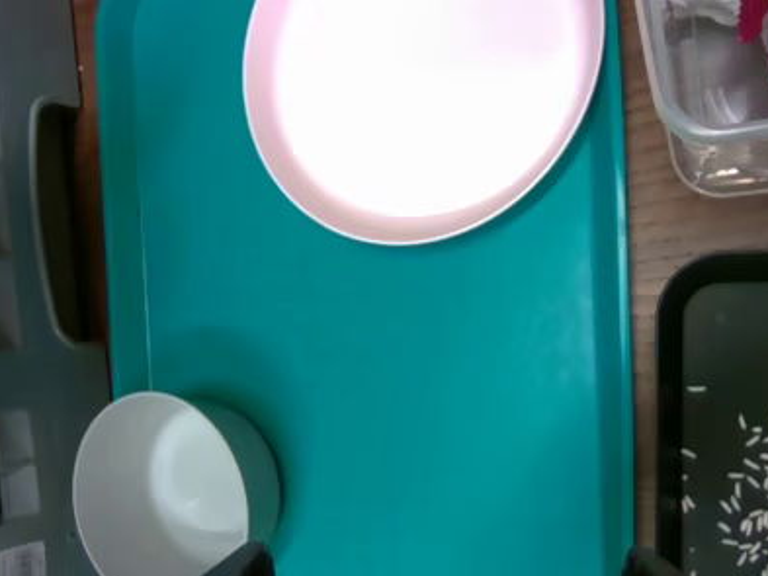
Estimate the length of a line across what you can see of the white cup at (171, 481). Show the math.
Real size ≈ 11.0 cm
Endpoints: (80, 538), (255, 431)
Size in the image = √((255 - 80)² + (538 - 431)²) = 205 px
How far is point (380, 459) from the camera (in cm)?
33.9
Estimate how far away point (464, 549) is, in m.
0.325
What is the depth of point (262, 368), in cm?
36.3
